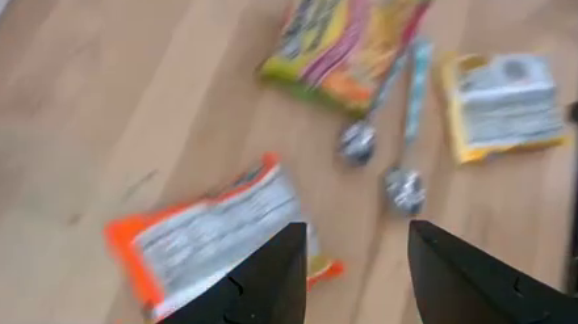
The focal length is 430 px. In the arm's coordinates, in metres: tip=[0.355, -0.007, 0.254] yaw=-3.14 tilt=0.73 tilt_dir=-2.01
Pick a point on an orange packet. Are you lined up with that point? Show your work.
Orange packet: at (206, 239)
Going straight down, the gripper lands at: (213, 274)
Offset right in the picture ≈ -0.011 m
Offset up in the picture ≈ 0.024 m
Picture right, in the arm's axes = (cos(yaw), sin(yaw)) = (cos(-3.14), sin(-3.14)) = (-1.000, -0.002)
Picture up, in the arm's axes = (-sin(yaw), cos(yaw)) = (0.002, -1.000)
Move = offset right × picture right + offset up × picture up = -0.011 × (-1.000, -0.002) + 0.024 × (0.002, -1.000) = (0.011, -0.024) m
New position = tip + move = (0.355, -0.007) + (0.011, -0.024) = (0.366, -0.031) m
Distance to move = √(0.011² + (-0.024)²) = 0.026 m
Lined up (within 0.02 m)? 0.026 ≥ 0.02, so no
